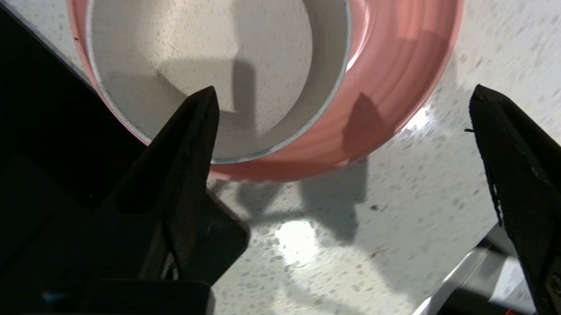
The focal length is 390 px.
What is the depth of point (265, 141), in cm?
19.1
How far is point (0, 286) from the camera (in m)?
0.22
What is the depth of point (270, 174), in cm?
20.0
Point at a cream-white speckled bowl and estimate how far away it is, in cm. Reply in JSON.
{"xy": [218, 2], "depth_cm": 20.9}
